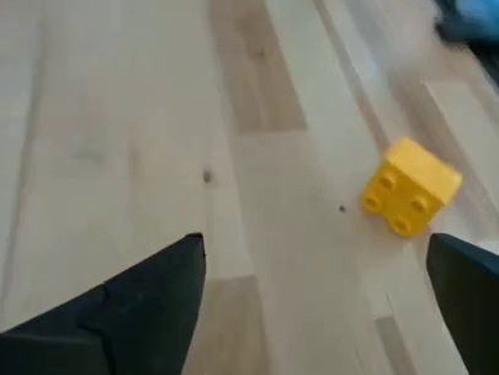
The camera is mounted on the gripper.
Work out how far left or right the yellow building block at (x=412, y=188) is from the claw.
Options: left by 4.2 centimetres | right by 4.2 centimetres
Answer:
right by 4.2 centimetres
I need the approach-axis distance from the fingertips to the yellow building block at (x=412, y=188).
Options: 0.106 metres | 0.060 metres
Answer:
0.060 metres
